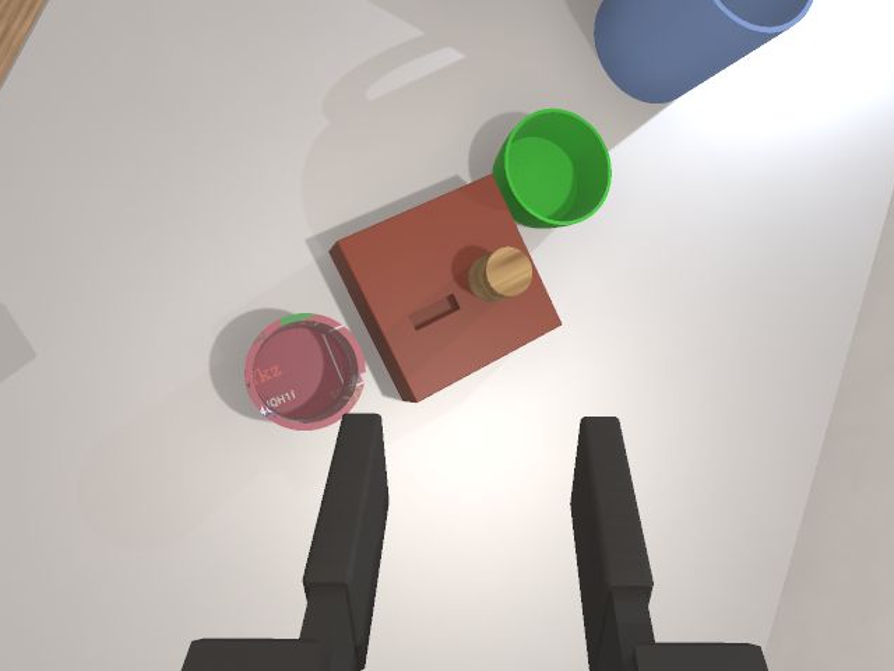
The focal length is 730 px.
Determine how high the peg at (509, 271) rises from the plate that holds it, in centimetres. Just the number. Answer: 3
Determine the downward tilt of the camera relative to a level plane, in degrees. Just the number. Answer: 73
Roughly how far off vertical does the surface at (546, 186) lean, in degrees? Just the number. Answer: 90
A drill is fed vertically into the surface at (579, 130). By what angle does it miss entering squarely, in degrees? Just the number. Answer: 84
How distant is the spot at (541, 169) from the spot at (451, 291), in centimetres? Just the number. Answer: 11
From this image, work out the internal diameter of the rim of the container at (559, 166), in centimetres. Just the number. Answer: 6
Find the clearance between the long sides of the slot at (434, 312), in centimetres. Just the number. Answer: 1
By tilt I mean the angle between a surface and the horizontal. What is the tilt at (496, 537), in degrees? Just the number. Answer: 0
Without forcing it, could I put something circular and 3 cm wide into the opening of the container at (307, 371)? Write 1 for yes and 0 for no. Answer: 1
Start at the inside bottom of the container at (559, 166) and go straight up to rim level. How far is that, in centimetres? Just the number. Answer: 3
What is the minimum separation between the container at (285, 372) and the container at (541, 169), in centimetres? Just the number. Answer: 12
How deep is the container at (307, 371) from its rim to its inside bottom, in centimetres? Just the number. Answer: 3
